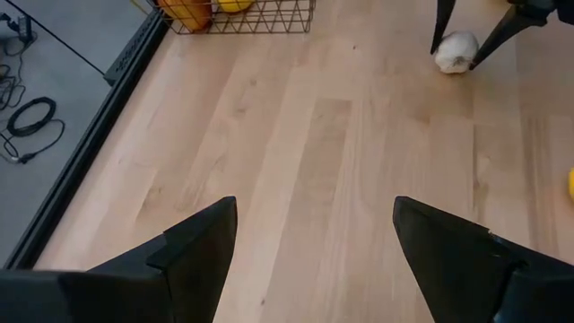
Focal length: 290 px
Prompt: How far past the fingertips, in the pointing direction, is the white garlic bulb at [457, 49]?
Response: 26.6 cm

Prompt: If you want to line up with the white garlic bulb at [457, 49], is it a left or a right move?
Response: right

Prompt: To get the white garlic bulb at [457, 49] straight ahead of the gripper, up or down in its camera view?
Response: up

